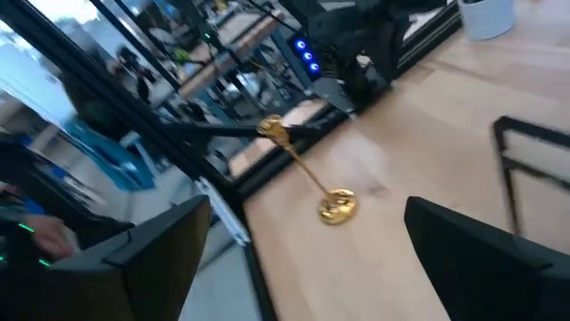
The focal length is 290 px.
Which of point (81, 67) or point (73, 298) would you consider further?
point (81, 67)

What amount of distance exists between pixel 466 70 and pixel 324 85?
0.974 ft

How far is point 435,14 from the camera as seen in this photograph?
0.641 metres

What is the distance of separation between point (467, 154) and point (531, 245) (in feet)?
1.256

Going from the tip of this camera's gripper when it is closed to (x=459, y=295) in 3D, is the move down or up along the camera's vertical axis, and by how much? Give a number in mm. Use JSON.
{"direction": "down", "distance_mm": 20}

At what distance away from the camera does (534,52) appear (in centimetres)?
44.5

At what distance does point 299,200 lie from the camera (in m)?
0.531

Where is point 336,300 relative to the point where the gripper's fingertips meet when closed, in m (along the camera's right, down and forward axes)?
(0.057, 0.164, 0.259)

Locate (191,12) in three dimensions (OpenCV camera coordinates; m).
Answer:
(-0.566, -0.902, 1.780)

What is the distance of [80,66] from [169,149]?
0.597 feet

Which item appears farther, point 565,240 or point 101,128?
point 101,128

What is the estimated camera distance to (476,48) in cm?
52.3

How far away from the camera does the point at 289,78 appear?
253.3cm

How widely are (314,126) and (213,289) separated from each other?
1425mm

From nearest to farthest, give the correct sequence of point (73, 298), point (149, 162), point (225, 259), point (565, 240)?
point (73, 298) → point (565, 240) → point (225, 259) → point (149, 162)

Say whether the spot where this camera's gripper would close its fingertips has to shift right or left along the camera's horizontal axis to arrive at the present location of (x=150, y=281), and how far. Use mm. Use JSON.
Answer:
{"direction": "left", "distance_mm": 42}

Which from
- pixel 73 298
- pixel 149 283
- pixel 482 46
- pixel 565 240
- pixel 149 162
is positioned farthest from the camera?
pixel 149 162

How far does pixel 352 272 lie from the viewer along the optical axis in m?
0.381

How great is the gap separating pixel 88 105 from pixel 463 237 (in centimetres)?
212.9

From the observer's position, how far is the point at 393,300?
331mm

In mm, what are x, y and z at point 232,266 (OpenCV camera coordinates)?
(-304, 636, 1706)

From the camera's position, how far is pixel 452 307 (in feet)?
0.269

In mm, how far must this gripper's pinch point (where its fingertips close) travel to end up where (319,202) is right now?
396

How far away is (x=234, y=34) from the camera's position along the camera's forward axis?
1800mm

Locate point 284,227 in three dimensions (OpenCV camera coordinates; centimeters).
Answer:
(0.2, 12.1, 50.6)

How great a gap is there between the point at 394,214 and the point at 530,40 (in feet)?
1.211

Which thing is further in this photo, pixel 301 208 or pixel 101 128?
pixel 101 128
